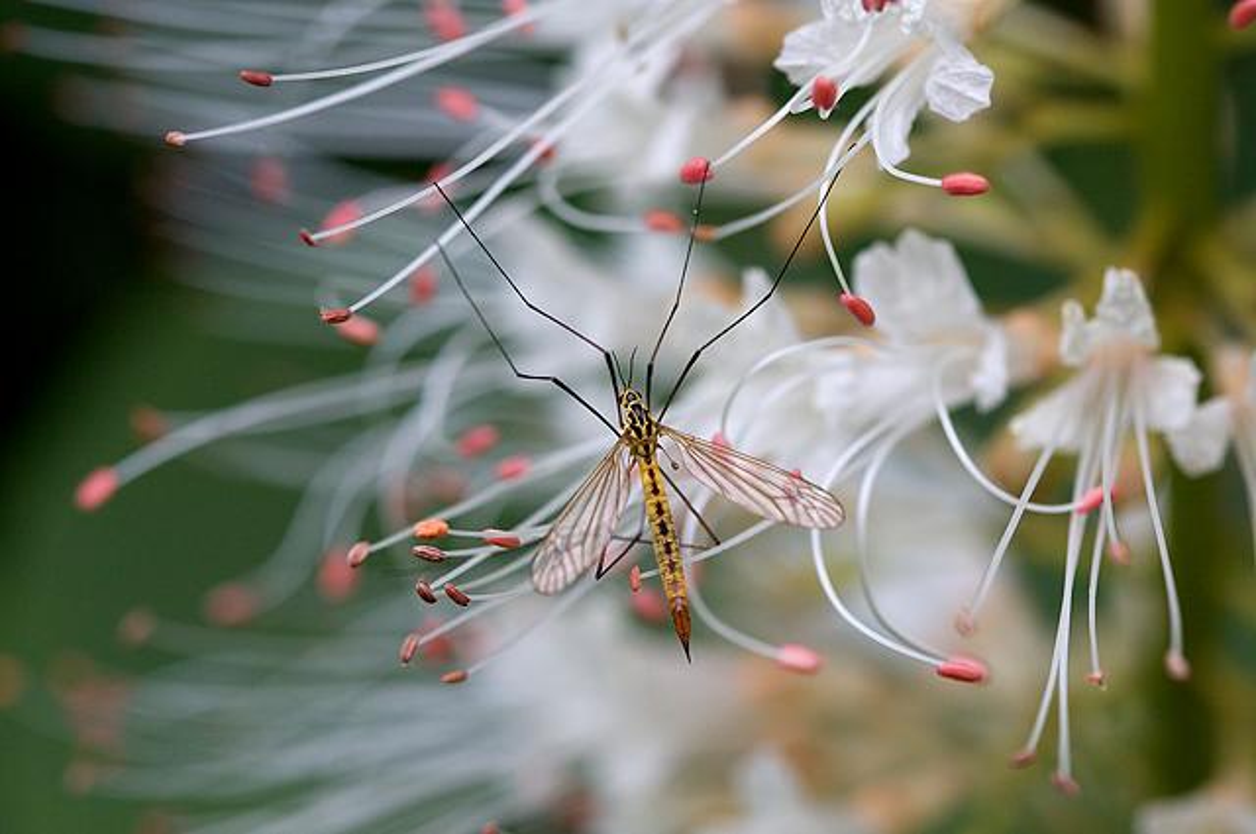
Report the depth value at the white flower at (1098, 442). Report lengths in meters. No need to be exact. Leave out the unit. 0.22
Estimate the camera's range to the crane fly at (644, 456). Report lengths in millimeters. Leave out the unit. 219
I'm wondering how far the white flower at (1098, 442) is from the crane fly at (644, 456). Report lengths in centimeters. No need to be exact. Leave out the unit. 3
